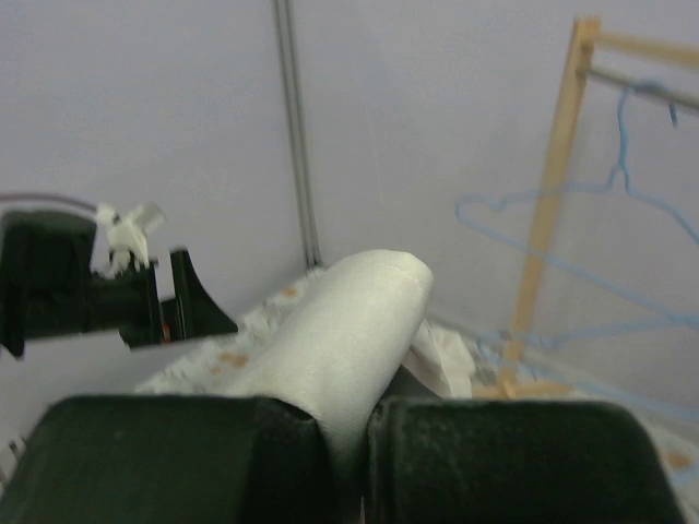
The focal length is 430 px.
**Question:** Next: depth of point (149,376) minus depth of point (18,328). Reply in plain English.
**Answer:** Point (149,376) is farther by 52 cm.

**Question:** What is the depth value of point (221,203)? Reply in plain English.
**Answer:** That's 91 cm.

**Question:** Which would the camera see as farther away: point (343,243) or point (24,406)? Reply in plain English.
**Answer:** Point (343,243) is deeper.

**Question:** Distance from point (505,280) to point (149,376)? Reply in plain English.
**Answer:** They're about 75 cm apart.

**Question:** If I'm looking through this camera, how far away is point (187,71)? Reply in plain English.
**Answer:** It's roughly 76 cm from the lens.

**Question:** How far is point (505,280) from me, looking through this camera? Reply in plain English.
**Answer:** About 83 cm.

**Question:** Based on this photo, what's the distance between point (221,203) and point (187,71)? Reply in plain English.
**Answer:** I'd say 26 cm.

